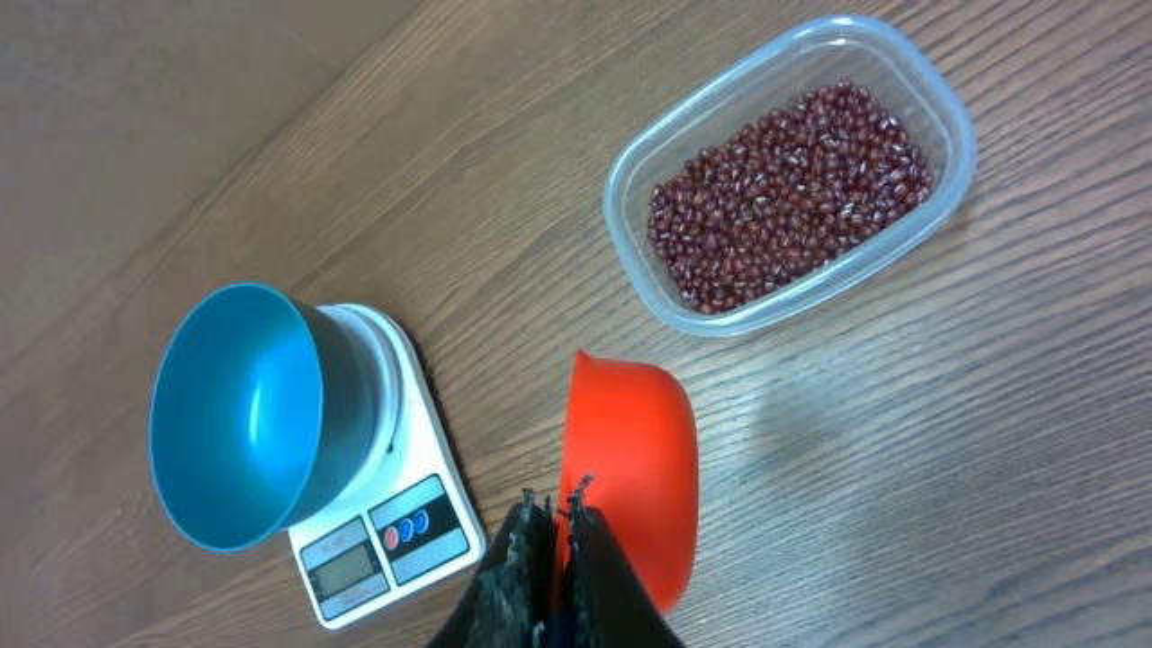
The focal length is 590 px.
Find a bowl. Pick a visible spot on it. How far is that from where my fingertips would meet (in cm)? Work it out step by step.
Where the fingertips would meet: at (569, 536), depth ≈ 9.5 cm
Bowl: at (841, 45), depth ≈ 27.4 cm
Ahead = object depth − fingertip depth = 27.4 − 9.5 = 17.9 cm
Right of the fingertips ≈ 12.8 cm
Down from the fingertips ≈ -16.5 cm
Total distance = √(ahead² + right² + down²) = √(17.9² + 12.8² + (-16.5)²) = 27.5 cm
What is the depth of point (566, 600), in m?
0.075
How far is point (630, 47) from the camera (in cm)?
39.8
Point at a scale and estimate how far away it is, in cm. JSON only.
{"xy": [393, 537], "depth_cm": 39.9}
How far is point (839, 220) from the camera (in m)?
0.280
